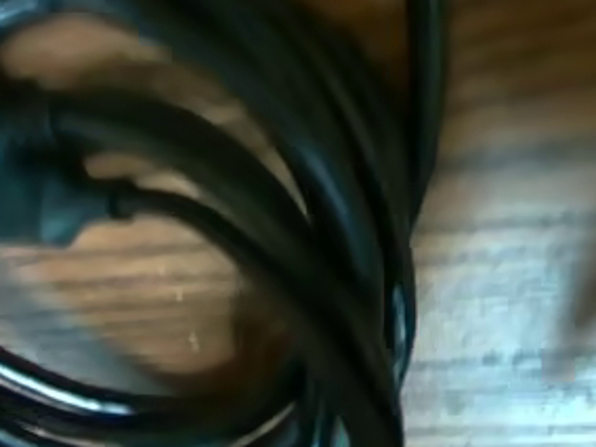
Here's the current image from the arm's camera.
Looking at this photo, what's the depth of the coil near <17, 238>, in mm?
116 mm
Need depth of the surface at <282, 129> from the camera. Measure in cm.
8.8 cm
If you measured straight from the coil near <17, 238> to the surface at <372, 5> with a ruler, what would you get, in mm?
68 mm
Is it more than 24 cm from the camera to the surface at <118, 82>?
no
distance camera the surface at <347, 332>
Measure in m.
0.092 m
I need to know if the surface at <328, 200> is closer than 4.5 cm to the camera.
no
